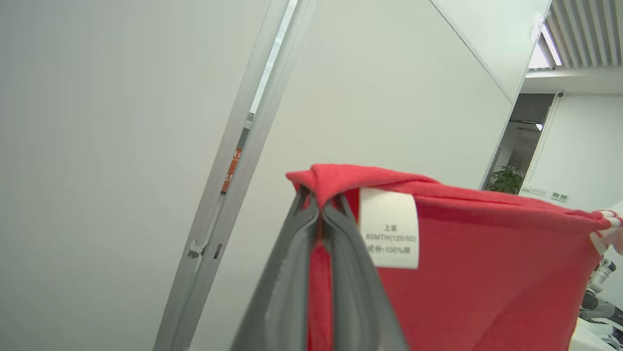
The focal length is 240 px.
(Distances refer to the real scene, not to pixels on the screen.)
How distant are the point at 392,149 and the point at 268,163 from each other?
0.37 metres

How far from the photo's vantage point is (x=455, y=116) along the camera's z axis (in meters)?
0.79

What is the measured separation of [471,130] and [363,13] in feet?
2.00

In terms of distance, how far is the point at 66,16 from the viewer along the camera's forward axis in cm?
30.5

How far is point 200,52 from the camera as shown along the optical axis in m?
0.40

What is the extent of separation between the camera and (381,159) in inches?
26.27

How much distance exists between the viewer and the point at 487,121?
0.90 meters

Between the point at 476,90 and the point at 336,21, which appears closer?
the point at 336,21

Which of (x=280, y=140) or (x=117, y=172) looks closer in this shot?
(x=117, y=172)

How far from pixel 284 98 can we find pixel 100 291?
0.50 metres

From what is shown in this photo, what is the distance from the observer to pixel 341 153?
23.46 inches

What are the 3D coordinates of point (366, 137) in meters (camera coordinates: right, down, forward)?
(0.141, -0.080, 0.621)

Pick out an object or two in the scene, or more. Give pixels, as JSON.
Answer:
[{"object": "white care label", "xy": [390, 229]}, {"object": "garment", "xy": [486, 273]}]

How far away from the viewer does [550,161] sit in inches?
117.43

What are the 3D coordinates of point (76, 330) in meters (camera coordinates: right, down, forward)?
(-0.440, 0.302, 0.411)

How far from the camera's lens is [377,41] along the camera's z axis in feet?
1.85

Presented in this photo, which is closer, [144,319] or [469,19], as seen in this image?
[144,319]

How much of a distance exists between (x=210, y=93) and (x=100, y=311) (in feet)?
1.50
